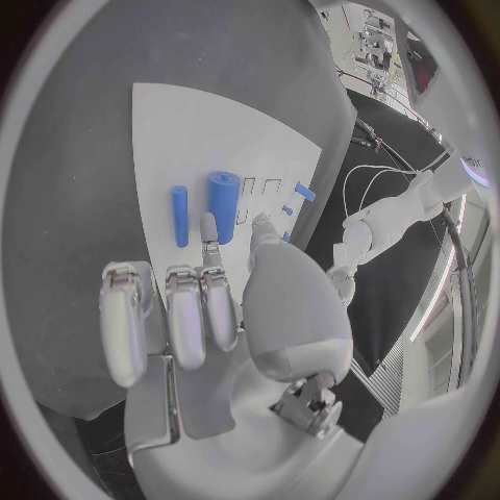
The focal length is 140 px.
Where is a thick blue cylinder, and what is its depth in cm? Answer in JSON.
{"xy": [223, 205], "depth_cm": 13.2}
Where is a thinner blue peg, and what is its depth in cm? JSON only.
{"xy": [179, 216], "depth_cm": 12.0}
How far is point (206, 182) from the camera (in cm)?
13.9
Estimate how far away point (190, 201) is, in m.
0.136
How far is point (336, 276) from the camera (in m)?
0.333
